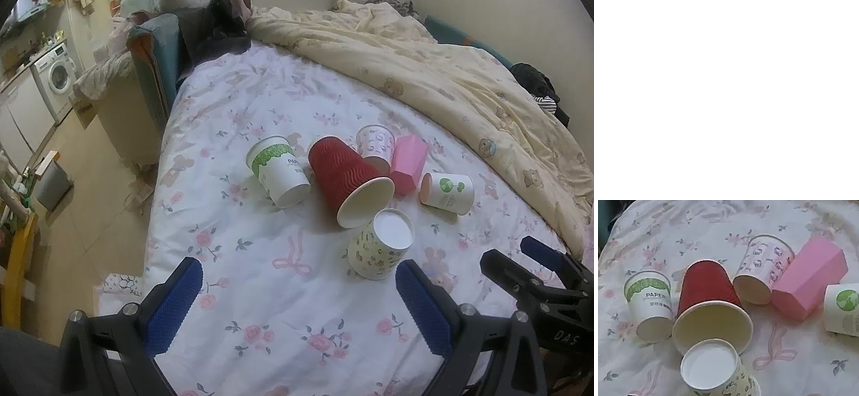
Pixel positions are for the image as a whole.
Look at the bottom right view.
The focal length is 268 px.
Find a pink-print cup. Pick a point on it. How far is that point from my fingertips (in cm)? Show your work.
Where the fingertips would meet: pixel (759, 395), depth ~ 12.9 cm
Pink-print cup: pixel (762, 269), depth ~ 31.3 cm
Ahead = object depth - fingertip depth = 31.3 - 12.9 = 18.4 cm
Right of the fingertips ~ 0.6 cm
Down from the fingertips ~ -9.8 cm
Straight-line distance = sqrt(ahead**2 + right**2 + down**2) = sqrt(18.4**2 + 0.6**2 + (-9.8)**2) = 20.9 cm
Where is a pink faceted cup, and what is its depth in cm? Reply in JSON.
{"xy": [808, 282], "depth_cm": 29.5}
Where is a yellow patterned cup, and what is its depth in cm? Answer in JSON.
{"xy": [723, 388], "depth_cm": 21.7}
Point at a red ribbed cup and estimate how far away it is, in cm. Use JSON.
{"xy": [708, 310], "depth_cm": 26.2}
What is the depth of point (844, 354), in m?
0.278
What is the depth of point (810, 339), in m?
0.300
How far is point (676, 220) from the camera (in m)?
0.546
